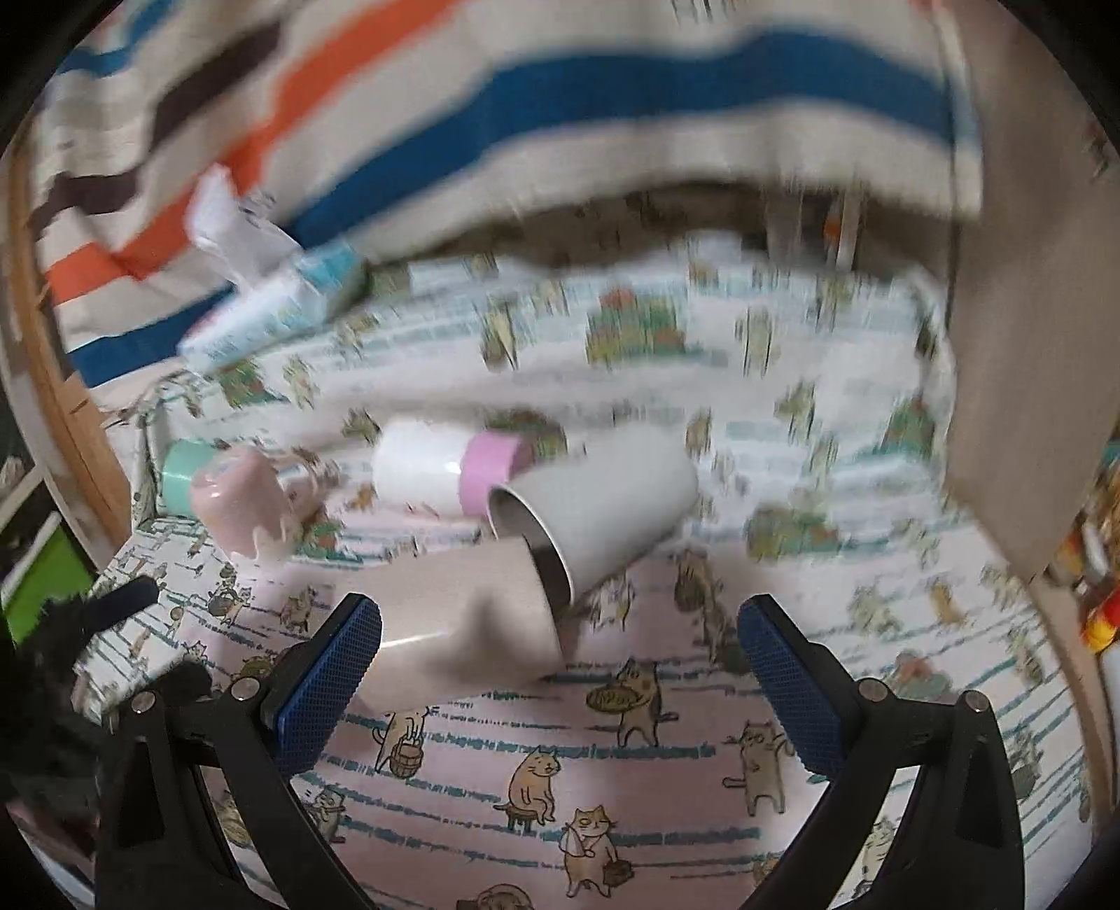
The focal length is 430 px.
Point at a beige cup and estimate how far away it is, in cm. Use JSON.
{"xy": [589, 513], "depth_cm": 22.2}
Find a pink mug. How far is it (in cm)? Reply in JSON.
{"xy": [250, 513], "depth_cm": 28.1}
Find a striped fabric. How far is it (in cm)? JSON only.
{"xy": [390, 124], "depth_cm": 25.6}
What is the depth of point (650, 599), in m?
0.251
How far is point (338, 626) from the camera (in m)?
0.087
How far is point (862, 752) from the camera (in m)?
0.047
